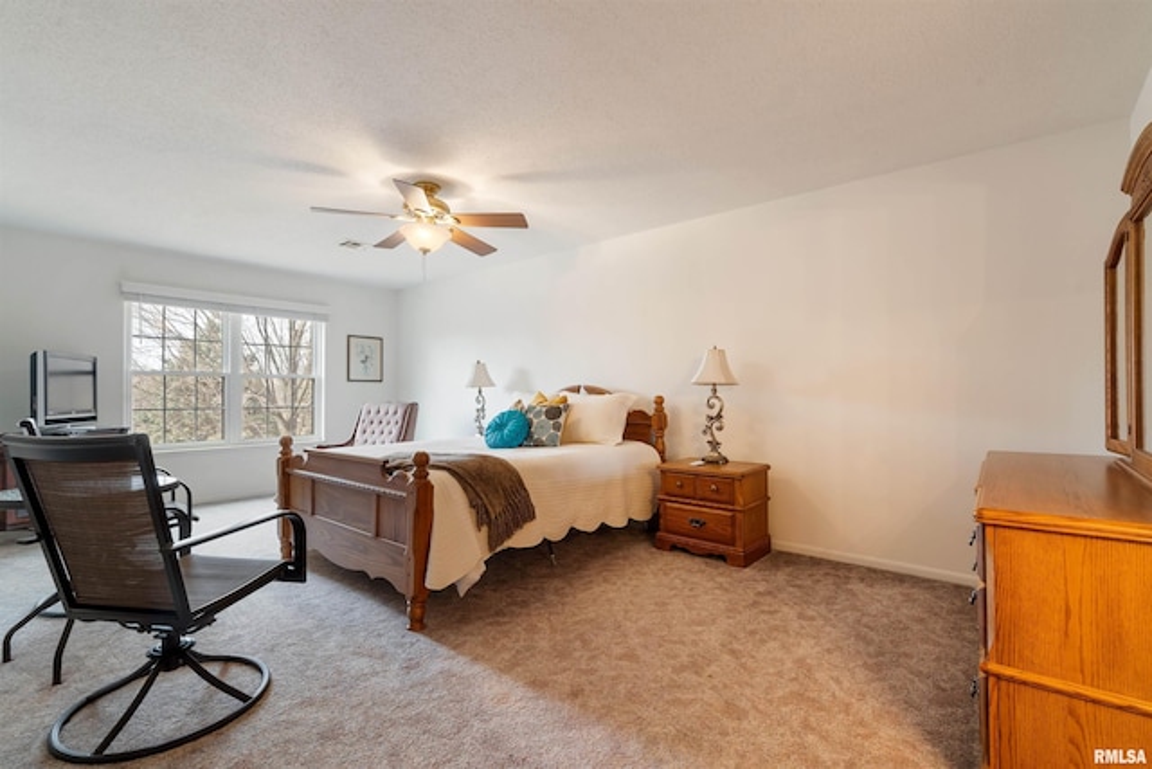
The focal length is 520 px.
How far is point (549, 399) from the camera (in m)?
4.344
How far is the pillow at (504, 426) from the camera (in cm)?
393.4
